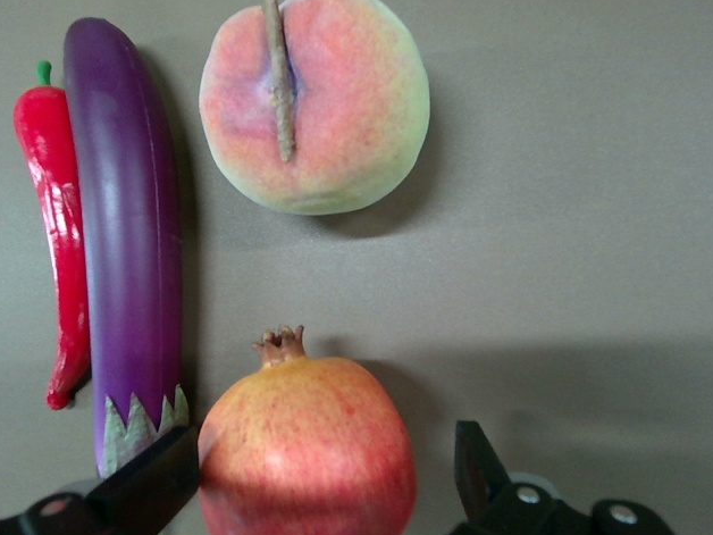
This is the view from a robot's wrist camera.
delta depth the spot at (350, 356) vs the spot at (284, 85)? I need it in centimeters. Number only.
6
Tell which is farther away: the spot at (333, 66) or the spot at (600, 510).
spot at (333, 66)
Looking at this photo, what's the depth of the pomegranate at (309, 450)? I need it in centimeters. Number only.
13
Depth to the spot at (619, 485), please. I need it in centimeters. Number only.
17
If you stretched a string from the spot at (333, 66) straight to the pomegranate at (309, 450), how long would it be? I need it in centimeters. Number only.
12
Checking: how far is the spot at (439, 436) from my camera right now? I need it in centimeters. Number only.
19
